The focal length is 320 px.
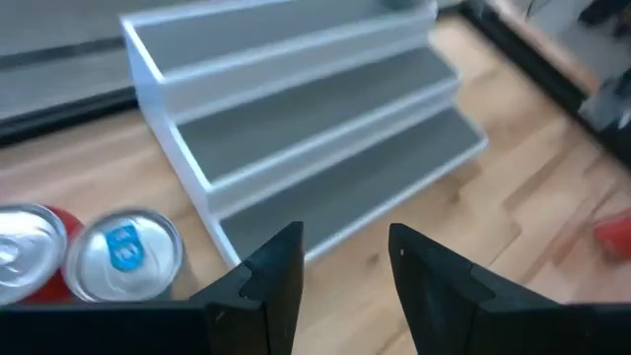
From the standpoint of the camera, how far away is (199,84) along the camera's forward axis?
256 mm

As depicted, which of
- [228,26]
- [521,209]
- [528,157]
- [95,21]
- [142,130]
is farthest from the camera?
[95,21]

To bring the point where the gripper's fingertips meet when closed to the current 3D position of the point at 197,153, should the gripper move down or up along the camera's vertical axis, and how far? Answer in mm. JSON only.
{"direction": "up", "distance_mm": 41}

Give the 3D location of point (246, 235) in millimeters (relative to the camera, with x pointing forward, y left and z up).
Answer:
(276, 62, -47)

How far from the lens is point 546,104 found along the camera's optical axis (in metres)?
0.558

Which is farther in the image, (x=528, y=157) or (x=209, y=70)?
(x=528, y=157)

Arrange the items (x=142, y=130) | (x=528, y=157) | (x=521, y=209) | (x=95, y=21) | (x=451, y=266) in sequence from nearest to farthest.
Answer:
(x=451, y=266), (x=142, y=130), (x=521, y=209), (x=528, y=157), (x=95, y=21)

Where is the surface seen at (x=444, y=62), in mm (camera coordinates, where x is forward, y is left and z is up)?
(406, -161, 151)

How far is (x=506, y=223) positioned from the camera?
406mm

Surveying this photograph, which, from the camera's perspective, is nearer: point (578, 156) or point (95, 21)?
point (578, 156)

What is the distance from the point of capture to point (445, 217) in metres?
0.385

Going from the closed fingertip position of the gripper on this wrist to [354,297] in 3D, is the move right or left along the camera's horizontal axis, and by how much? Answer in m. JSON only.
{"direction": "right", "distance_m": 0.025}

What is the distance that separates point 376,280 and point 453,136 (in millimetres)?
205

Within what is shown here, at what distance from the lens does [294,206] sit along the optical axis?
0.301 metres

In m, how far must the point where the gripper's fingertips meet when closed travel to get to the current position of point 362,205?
0.213

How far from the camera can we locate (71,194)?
0.955ft

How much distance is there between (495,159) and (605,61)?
3082 mm

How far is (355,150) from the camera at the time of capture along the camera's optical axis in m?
0.347

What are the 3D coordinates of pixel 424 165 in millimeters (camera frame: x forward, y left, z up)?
(365, -121, 18)

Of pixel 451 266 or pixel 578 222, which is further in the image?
pixel 578 222

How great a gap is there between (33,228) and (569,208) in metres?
0.579

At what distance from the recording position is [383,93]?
34.9 cm

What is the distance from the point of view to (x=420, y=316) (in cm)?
8.1

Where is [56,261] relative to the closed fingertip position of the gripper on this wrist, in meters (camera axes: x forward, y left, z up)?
(0.045, 0.138, -0.021)

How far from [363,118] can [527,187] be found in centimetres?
28.7

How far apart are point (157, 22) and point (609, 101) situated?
729 millimetres

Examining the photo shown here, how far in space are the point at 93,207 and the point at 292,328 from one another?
287mm
